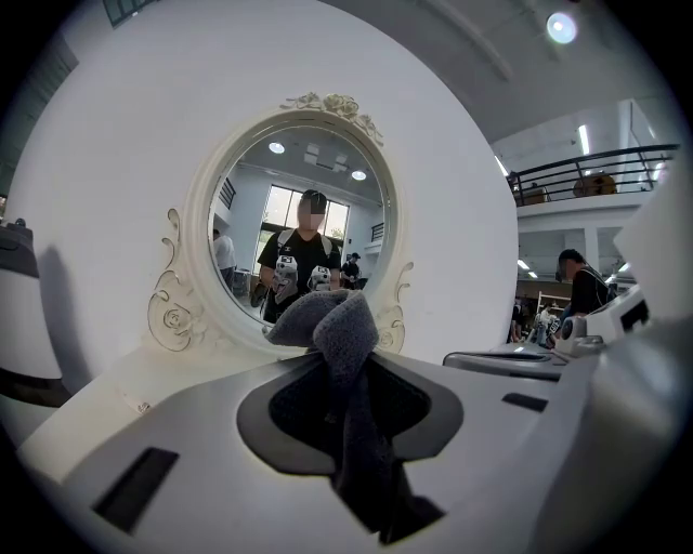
Can you tell how far the point at (331, 334) is from the camera?
0.10 meters
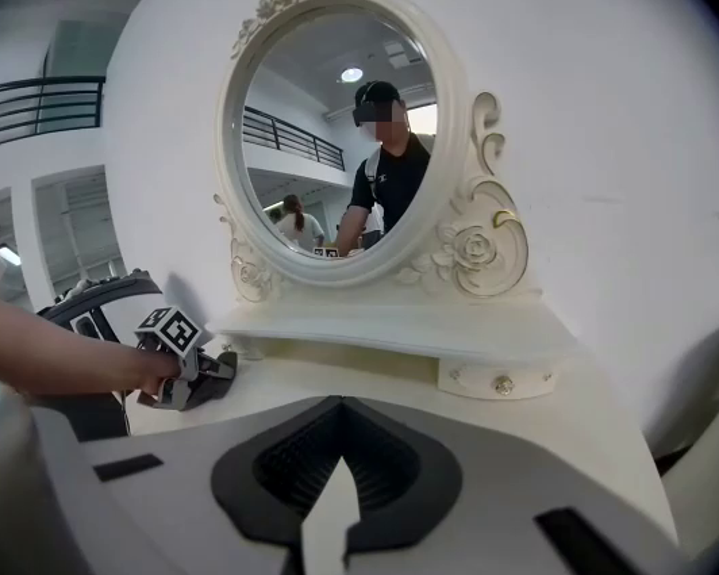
Can you tell how far the point at (506, 226) is from the camera?
0.27 meters
